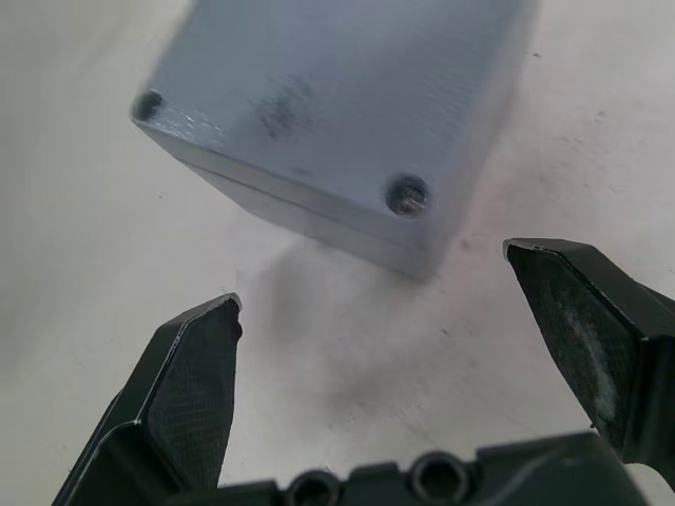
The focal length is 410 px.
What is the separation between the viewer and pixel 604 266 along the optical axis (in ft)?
0.242

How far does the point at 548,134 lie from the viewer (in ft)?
0.402

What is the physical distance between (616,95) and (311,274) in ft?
0.352

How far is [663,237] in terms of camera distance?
0.364ft

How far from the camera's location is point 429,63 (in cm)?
7.5

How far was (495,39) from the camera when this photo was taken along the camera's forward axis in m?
0.074

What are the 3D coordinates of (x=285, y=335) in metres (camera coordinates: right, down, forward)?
(-0.016, 0.025, 0.122)

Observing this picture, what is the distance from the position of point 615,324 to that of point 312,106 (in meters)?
0.064

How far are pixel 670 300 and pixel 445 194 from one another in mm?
39

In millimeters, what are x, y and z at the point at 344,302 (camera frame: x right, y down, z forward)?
(2, 15, 123)

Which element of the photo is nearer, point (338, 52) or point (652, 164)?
point (338, 52)

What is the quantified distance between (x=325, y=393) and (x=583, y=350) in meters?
0.068

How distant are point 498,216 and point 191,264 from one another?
95 mm

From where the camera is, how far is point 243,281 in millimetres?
128

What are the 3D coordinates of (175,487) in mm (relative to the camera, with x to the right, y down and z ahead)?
(-26, 38, 65)

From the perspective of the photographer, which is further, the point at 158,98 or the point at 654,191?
the point at 654,191

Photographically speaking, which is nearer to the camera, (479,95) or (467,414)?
(479,95)

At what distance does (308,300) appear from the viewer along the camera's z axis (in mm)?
124

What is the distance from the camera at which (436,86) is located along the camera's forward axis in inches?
2.94

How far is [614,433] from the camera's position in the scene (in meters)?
0.068
